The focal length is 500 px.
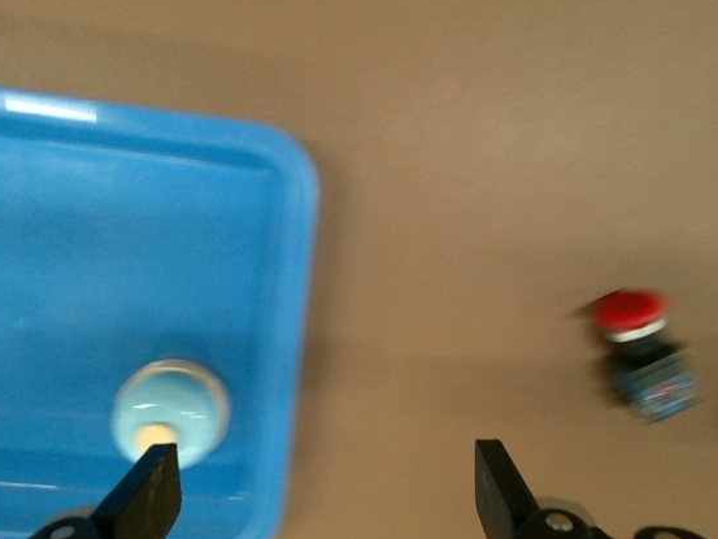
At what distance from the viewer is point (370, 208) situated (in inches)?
12.05

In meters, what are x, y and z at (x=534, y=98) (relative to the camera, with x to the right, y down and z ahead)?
(0.106, -0.104, 0.302)

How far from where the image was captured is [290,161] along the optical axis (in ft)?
0.876

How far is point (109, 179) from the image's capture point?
289mm

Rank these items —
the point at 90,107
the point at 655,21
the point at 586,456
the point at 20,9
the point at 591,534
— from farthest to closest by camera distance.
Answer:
the point at 586,456 → the point at 655,21 → the point at 20,9 → the point at 90,107 → the point at 591,534

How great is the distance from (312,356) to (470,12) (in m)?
0.228

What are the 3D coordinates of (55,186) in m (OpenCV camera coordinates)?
(-0.175, -0.048, 0.288)

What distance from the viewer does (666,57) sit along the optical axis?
304 millimetres

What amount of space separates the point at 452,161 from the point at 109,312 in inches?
8.93

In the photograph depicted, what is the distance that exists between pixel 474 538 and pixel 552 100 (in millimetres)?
299

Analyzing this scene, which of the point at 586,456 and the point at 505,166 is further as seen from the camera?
the point at 586,456

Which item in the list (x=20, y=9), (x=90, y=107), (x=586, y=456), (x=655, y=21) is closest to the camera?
(x=90, y=107)

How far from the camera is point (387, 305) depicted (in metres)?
0.318

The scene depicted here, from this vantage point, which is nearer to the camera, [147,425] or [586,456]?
[147,425]

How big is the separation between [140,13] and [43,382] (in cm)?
22.7

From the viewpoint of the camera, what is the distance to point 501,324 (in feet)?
1.068

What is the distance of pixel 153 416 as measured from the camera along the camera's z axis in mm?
276

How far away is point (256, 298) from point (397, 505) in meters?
0.174

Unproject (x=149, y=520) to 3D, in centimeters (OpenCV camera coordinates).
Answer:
(-5.3, 6.4, 12.8)

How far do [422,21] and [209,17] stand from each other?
0.121 m

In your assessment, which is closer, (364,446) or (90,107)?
(90,107)

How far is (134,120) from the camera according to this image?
0.254 m

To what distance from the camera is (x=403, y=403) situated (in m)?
0.330
